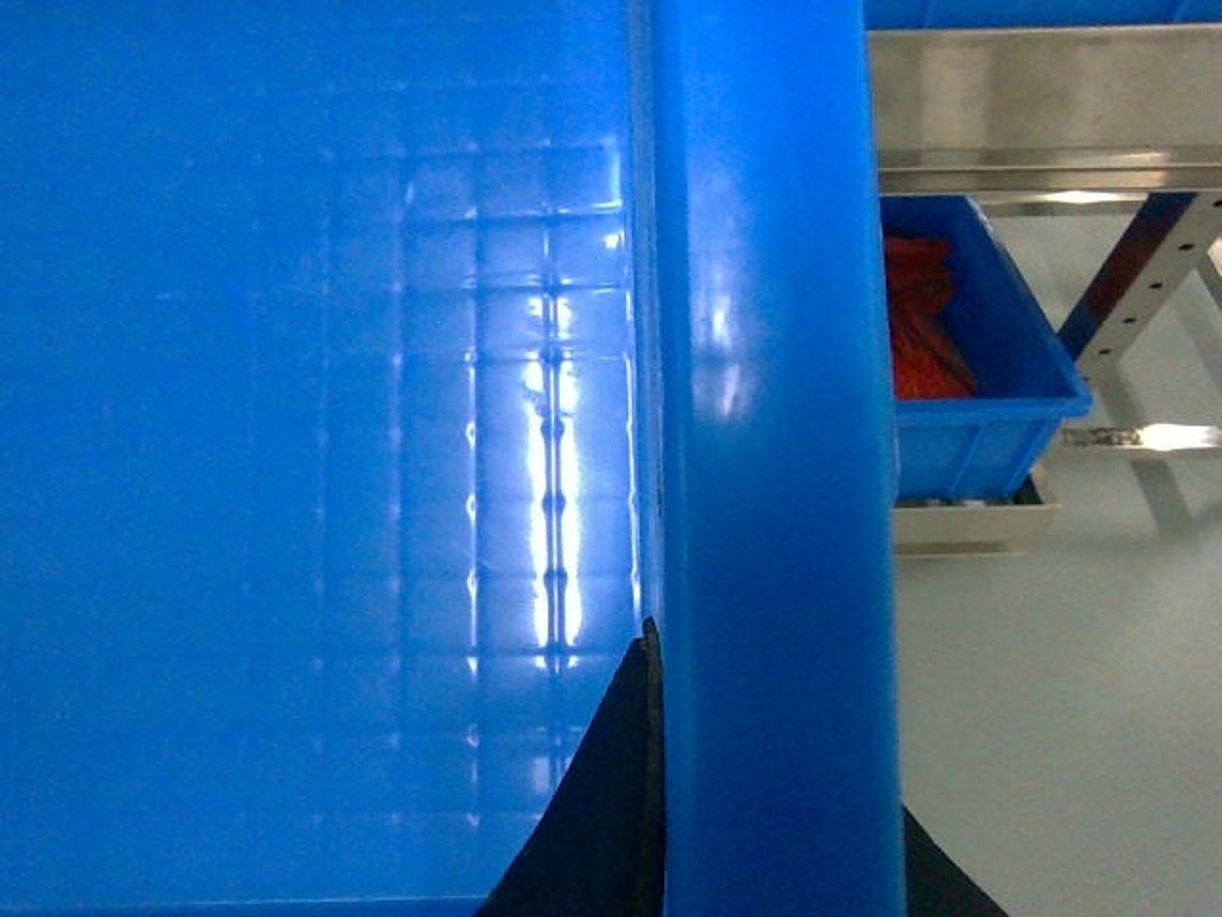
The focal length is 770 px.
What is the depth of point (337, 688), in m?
0.21
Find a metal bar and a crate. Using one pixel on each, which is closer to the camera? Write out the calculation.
Metal bar: pixel (1173, 228), depth ≈ 71.1 cm
Crate: pixel (974, 447), depth ≈ 84.3 cm
Compare the depths: 71.1 < 84.3
Answer: metal bar
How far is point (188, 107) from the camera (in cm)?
24.0
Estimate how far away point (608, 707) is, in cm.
8.1
